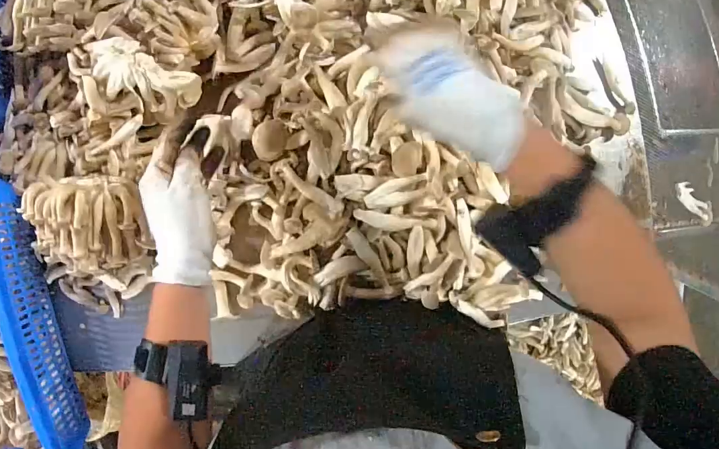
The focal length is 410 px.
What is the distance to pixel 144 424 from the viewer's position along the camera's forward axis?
11.45 inches

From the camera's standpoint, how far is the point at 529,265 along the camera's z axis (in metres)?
0.328

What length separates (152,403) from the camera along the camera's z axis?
301 mm

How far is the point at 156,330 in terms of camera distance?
32.7 cm

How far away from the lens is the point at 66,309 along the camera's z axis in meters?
0.543

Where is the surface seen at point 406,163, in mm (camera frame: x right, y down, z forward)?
(54, -68, 458)

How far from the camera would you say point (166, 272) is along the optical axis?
329 mm

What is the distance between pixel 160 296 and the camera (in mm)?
333

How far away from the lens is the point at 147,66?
386mm

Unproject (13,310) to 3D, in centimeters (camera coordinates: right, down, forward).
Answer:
(-45.6, 11.3, 39.8)

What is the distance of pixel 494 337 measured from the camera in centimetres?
54.4

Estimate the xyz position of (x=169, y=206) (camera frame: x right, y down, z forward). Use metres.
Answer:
(-0.163, -0.017, 0.329)
